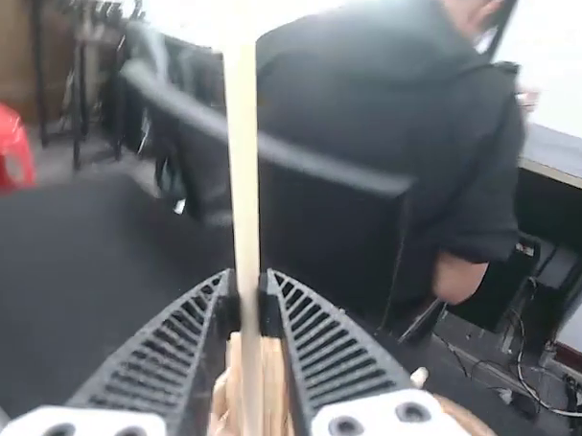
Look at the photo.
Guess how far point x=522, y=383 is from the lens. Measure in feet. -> The depth is 4.4 ft.
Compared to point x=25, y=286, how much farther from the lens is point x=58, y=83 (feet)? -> 4.8 ft behind.
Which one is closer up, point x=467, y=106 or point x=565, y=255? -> The closer one is point x=467, y=106.
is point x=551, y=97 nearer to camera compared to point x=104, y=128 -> yes
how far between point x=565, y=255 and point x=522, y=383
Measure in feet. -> approx 1.3 ft
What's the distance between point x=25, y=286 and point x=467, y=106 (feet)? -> roughly 1.7 ft
